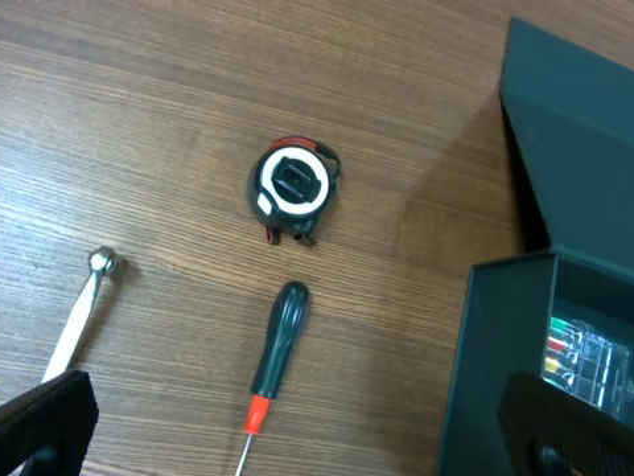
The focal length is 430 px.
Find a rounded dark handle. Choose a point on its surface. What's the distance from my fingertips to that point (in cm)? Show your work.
Where the fingertips would meet: at (295, 391), depth ≈ 9.5 cm
Rounded dark handle: at (289, 311), depth ≈ 27.8 cm
Ahead = object depth - fingertip depth = 27.8 - 9.5 = 18.3 cm
Right of the fingertips ≈ -0.6 cm
Down from the fingertips ≈ 1.3 cm
Total distance = √(ahead² + right² + down²) = √(18.3² + (-0.6)² + 1.3²) = 18.4 cm
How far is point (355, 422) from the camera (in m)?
0.29
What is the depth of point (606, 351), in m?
0.35
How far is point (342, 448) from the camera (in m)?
0.29
